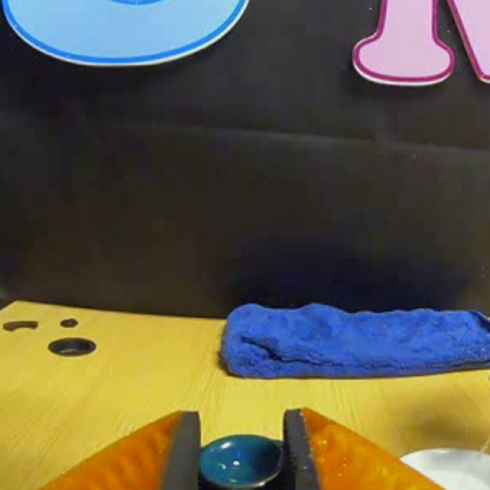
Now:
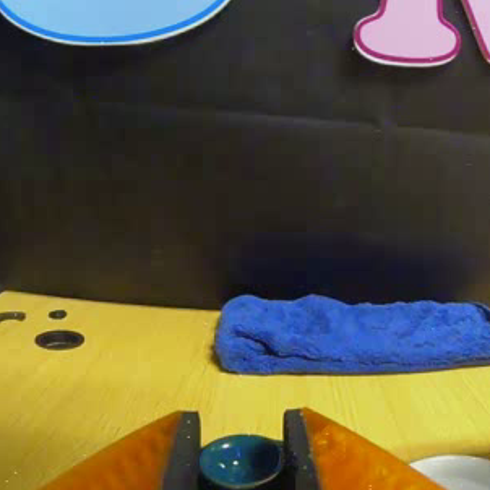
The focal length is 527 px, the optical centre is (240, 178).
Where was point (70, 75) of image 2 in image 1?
[82, 93]
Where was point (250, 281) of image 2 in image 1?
[254, 291]
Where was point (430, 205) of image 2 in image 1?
[426, 217]
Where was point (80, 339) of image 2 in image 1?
[91, 346]
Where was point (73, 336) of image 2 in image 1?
[85, 343]
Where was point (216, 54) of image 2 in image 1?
[221, 73]
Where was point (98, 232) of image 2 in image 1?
[108, 244]
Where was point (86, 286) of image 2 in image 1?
[97, 296]
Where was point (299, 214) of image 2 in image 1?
[301, 227]
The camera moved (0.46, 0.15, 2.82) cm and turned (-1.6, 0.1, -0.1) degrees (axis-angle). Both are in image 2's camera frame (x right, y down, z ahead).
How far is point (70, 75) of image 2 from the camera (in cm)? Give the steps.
Same point in image 1: (82, 93)
Lens distortion: too large to triangulate
Depth ≈ 52.6 cm
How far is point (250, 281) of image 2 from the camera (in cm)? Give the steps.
Same point in image 1: (254, 291)
Lens distortion: too large to triangulate
Depth ≈ 62.8 cm
